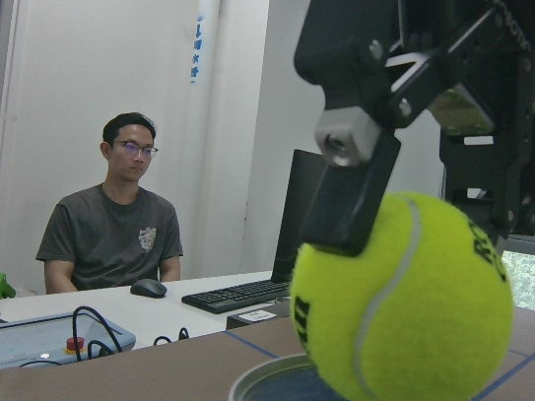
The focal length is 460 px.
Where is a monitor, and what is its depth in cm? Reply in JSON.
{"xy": [307, 165], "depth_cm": 108.5}
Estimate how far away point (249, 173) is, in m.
2.383
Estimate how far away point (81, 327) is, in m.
0.929
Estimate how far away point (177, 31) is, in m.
2.676
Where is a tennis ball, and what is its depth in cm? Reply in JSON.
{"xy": [404, 322], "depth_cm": 11.9}
